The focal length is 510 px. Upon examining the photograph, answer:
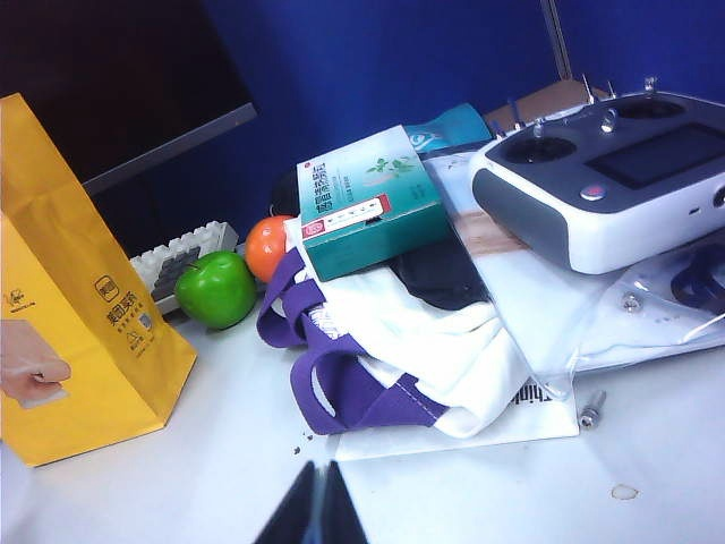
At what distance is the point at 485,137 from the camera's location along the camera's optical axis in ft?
1.889

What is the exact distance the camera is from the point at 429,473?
289mm

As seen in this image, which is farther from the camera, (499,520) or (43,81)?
(43,81)

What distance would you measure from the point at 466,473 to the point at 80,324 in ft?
0.986

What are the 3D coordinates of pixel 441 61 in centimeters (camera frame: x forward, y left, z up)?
(66.9, -9.3, 27.0)

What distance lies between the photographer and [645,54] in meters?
0.506

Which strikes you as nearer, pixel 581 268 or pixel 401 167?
pixel 581 268

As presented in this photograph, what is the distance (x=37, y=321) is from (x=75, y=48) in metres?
0.294

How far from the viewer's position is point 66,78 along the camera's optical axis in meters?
0.529

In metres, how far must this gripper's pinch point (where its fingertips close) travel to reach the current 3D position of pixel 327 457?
0.251

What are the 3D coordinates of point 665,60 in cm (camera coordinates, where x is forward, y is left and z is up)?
(47.9, -27.5, 19.5)

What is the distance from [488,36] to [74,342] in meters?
0.579

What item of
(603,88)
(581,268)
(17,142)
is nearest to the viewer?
(581,268)

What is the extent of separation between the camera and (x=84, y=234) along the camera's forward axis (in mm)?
424

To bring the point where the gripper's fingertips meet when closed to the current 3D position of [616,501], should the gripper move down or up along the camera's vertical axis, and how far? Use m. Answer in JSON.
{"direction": "down", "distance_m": 0.068}

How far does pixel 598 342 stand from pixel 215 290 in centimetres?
37.4

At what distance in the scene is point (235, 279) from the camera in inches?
20.83

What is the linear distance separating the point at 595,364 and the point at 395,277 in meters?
0.166

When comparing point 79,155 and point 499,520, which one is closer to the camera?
point 499,520

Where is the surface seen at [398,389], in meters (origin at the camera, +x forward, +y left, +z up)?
(0.297, -0.017, -0.069)

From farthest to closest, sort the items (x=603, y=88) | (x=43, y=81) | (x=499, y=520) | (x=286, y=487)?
(x=603, y=88), (x=43, y=81), (x=286, y=487), (x=499, y=520)

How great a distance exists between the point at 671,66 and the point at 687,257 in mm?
271

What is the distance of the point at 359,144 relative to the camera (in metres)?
0.477

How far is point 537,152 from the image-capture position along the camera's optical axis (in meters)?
0.345

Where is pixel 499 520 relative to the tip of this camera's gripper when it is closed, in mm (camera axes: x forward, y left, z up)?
(155, -72, -84)

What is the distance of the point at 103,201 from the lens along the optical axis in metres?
0.701

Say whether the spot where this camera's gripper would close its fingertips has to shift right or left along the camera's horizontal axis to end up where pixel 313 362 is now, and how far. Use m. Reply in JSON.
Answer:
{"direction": "left", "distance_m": 0.025}
